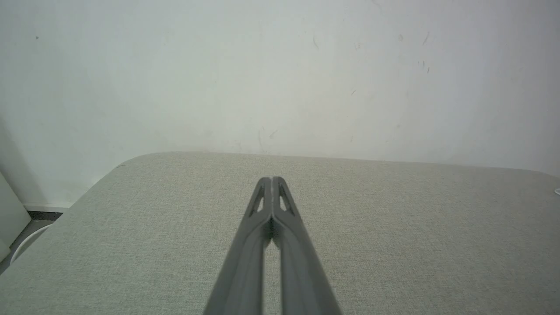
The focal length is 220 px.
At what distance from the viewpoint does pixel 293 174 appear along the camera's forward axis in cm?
38.2

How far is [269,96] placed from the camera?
0.550 metres

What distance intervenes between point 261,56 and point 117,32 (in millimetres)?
323

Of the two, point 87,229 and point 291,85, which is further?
point 291,85

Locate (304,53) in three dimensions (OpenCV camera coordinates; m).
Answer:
(0.063, -0.232, 0.502)

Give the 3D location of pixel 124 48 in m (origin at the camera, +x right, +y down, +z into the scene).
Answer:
(-0.348, -0.239, 0.481)

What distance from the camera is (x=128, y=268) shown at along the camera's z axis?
0.225 metres

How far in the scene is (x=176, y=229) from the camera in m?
0.270

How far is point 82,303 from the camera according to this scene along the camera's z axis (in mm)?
192

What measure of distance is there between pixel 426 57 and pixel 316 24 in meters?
0.288

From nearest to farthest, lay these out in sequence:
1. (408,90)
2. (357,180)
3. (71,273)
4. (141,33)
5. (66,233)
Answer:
(71,273)
(66,233)
(357,180)
(141,33)
(408,90)

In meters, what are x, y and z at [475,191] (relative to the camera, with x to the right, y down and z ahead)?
(0.326, 0.065, 0.341)

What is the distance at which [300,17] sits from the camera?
46.4cm

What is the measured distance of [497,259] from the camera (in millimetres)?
228

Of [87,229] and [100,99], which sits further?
[100,99]

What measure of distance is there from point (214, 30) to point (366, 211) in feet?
1.548

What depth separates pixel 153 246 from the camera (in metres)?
0.248

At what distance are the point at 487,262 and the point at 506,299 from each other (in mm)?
41

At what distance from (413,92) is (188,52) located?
570 mm

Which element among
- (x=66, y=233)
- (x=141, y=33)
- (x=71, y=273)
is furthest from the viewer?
(x=141, y=33)

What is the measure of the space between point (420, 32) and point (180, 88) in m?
0.590

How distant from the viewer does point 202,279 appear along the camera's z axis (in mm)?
214

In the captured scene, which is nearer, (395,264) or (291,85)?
(395,264)
